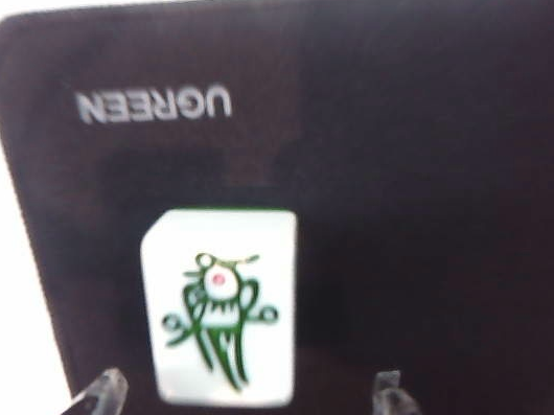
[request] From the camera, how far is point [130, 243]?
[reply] 12.6 cm
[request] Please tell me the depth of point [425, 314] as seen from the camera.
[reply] 12.7 cm
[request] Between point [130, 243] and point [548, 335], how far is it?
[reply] 11.4 cm
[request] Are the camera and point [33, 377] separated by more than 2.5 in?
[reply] Yes
